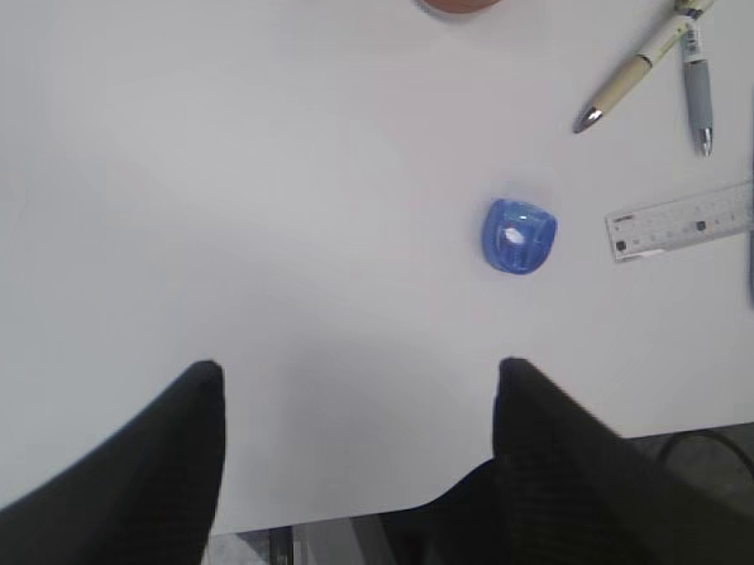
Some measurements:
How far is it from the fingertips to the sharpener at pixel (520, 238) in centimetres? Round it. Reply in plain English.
The sharpener at pixel (520, 238) is located 24cm from the end effector's fingertips.

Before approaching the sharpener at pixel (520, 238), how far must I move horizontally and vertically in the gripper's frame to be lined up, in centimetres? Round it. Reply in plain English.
To line the gripper up with the sharpener at pixel (520, 238) in its own frame, it should move 9cm right and 5cm down.

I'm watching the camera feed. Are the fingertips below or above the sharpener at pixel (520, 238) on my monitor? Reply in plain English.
The fingertips appear below the sharpener at pixel (520, 238) in the photo.

